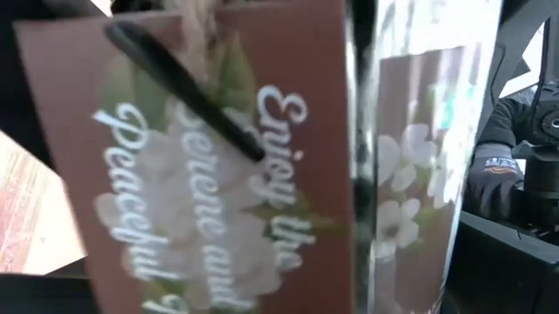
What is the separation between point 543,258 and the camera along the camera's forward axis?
6.1cm

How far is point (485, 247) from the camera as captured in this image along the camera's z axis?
7.3 centimetres

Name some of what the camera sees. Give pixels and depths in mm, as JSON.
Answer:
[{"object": "brown printed tag", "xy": [201, 166], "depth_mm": 46}]

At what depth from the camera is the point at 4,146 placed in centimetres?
22.0

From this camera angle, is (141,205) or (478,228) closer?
(141,205)

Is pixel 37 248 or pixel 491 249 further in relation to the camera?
pixel 37 248

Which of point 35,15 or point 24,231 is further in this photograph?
point 24,231

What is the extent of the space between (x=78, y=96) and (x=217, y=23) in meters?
0.024

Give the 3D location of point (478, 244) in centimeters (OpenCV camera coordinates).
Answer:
(5.3, 2.3, 7.5)

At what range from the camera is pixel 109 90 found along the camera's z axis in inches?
1.69

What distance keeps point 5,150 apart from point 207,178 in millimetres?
267

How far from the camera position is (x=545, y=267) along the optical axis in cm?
5.8

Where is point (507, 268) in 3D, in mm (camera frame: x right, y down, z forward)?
(54, 26, 67)

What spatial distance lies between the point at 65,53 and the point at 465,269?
0.104m

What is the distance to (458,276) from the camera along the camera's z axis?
82 mm

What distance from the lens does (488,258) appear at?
72 millimetres

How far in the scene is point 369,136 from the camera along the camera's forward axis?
0.161 feet
